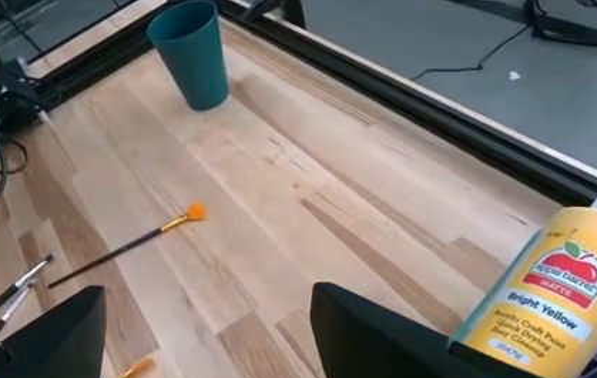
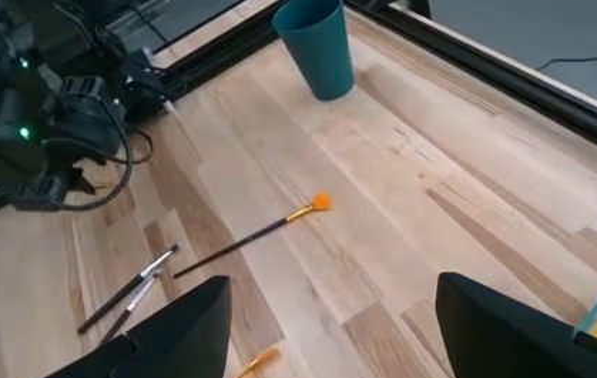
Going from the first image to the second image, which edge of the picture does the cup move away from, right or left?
left
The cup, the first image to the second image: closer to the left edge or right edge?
right edge
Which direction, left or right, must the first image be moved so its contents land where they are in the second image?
right
